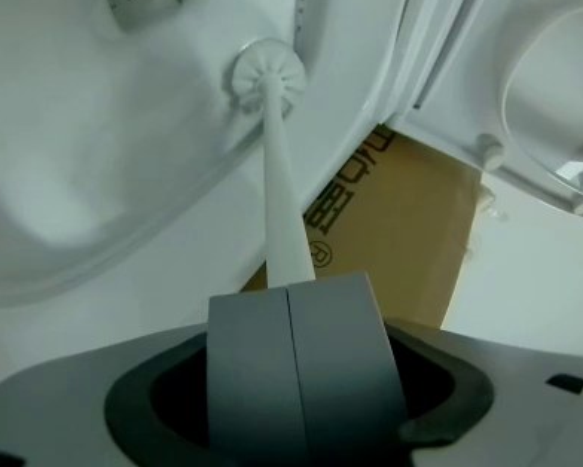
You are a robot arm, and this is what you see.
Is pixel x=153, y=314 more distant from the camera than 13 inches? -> no
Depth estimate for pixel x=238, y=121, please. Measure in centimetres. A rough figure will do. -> Close to 26 centimetres.
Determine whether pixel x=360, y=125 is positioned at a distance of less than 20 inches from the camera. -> yes
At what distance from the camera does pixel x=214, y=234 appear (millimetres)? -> I'd say 199 millimetres.
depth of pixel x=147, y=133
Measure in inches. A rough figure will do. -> Maybe 8 inches.
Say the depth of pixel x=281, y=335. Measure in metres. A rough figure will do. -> Close to 0.08 metres.
